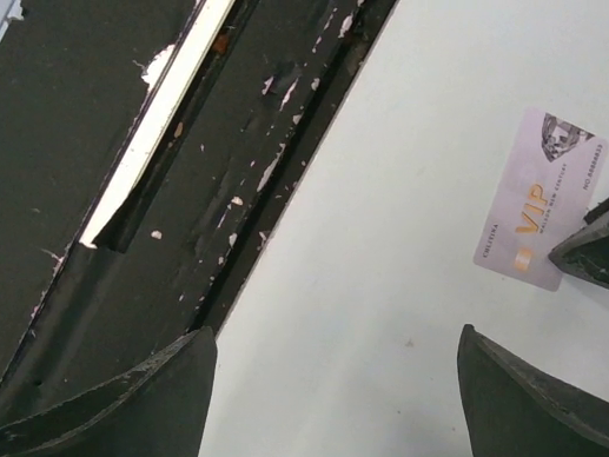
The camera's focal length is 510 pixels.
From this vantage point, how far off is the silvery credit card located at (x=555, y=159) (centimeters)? approximately 26.6 centimeters
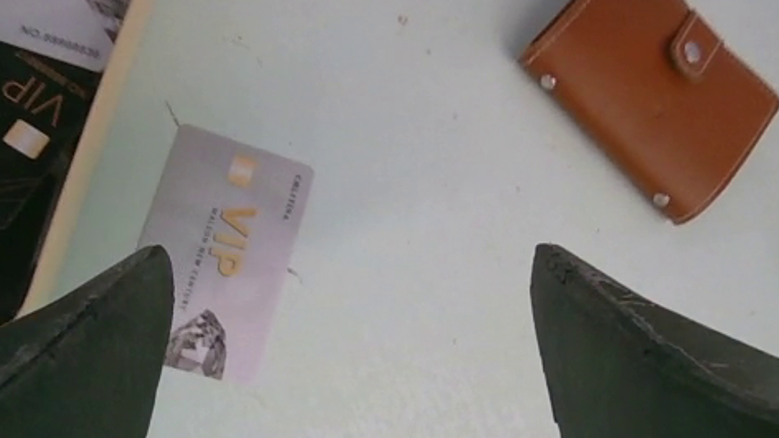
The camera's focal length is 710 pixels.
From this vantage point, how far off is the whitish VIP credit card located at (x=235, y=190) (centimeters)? approximately 26.9 centimeters
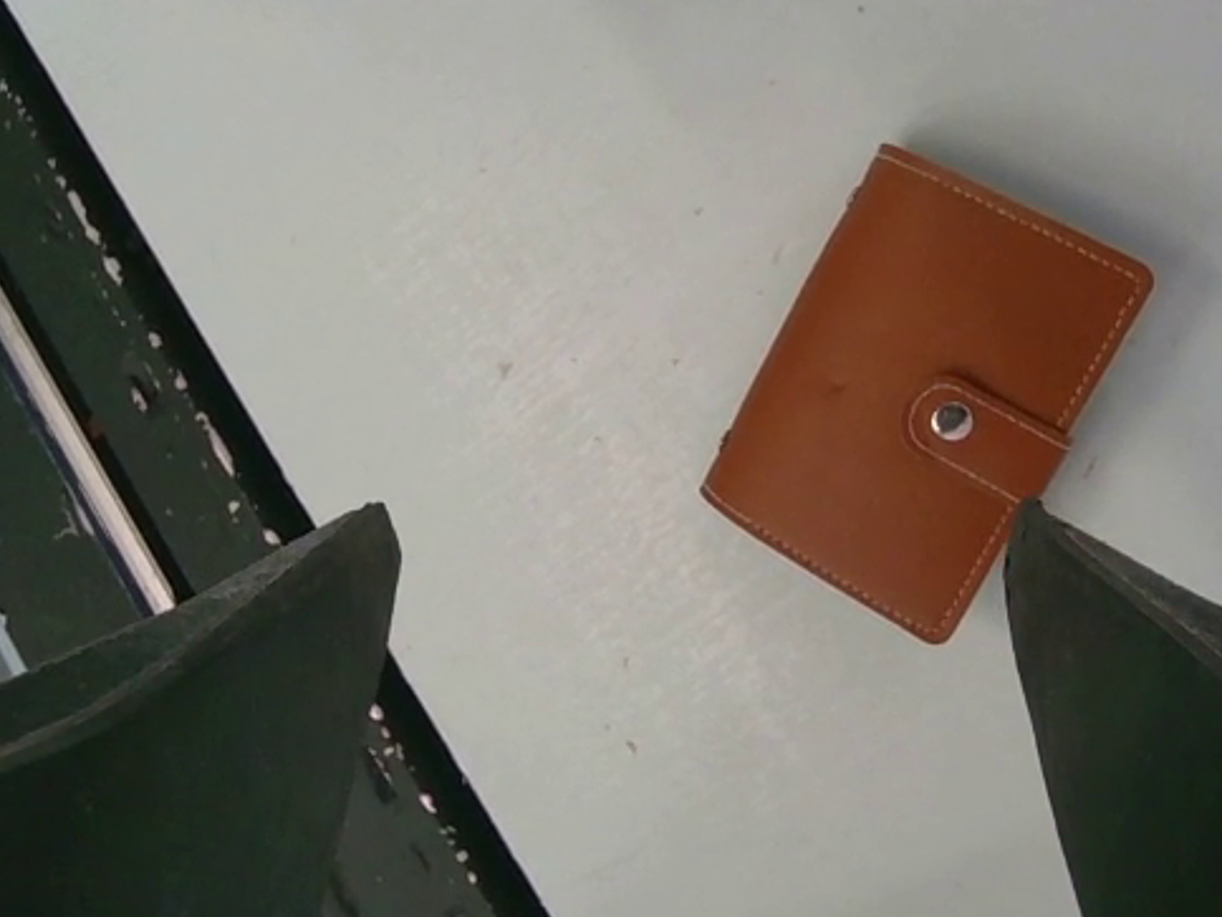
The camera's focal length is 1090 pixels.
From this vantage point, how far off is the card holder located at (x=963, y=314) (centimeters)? approximately 26.3 centimeters
